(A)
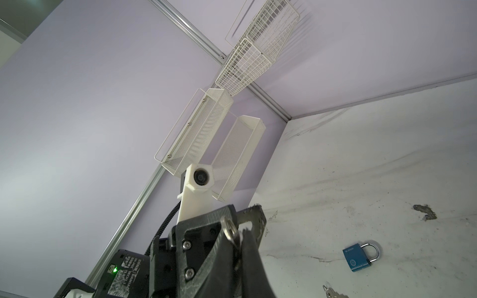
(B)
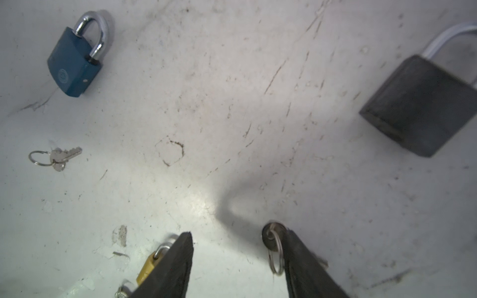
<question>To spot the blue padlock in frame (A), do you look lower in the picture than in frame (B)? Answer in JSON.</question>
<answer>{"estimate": "yes"}</answer>
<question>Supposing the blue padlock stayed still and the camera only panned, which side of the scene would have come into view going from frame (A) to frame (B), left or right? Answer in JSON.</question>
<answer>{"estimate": "right"}</answer>
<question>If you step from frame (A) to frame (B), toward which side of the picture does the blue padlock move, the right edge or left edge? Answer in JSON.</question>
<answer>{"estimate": "left edge"}</answer>
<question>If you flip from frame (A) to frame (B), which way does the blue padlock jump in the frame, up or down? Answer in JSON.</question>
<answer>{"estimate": "up"}</answer>
